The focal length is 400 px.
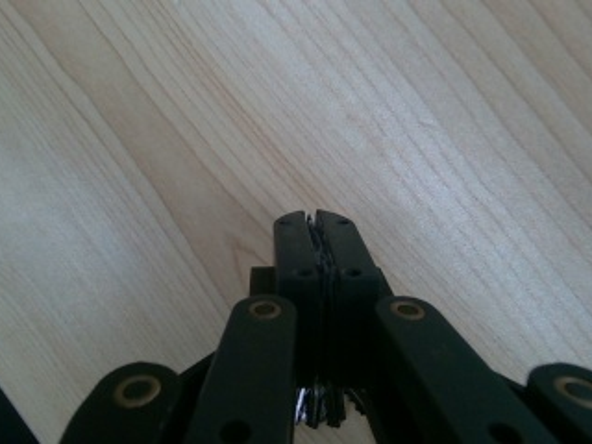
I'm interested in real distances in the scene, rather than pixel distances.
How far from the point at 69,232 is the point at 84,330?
3.5cm

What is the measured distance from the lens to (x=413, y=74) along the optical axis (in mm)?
131

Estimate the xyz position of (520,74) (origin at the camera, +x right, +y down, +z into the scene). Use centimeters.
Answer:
(7.1, -4.6, 13.0)

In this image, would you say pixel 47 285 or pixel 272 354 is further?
pixel 47 285

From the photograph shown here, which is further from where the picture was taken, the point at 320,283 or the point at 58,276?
the point at 58,276

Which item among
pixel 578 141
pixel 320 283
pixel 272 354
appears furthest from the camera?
pixel 578 141

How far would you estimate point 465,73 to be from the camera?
13.0 centimetres

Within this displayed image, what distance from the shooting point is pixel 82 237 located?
13.7 cm

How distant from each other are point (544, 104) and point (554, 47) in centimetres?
1.8

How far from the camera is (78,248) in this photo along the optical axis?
0.137 metres

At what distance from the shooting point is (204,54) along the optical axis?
0.134 meters

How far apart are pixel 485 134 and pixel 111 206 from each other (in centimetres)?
12.6

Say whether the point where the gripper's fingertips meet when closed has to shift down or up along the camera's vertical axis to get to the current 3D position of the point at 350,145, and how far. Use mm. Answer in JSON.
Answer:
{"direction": "up", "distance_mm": 31}

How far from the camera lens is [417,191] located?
0.132 metres

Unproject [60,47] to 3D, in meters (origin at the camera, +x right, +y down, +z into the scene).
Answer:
(-0.083, -0.062, 0.137)

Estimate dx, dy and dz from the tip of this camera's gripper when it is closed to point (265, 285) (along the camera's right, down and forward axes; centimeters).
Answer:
(-1.0, 0.8, -2.1)

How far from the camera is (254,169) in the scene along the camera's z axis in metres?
0.134

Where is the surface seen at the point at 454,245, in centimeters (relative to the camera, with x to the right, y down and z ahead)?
(5.1, 0.7, 13.1)

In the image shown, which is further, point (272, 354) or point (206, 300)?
point (206, 300)

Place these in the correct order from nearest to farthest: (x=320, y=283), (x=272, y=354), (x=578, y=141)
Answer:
(x=272, y=354) → (x=320, y=283) → (x=578, y=141)

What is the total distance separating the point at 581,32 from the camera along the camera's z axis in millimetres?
129

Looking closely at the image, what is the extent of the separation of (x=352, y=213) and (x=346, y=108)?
0.035 metres

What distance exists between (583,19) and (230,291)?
14.1cm

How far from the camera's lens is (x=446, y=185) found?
131mm

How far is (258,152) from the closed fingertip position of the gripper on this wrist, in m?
0.040

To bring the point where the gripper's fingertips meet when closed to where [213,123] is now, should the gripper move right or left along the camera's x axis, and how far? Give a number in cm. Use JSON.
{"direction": "left", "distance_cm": 3.1}
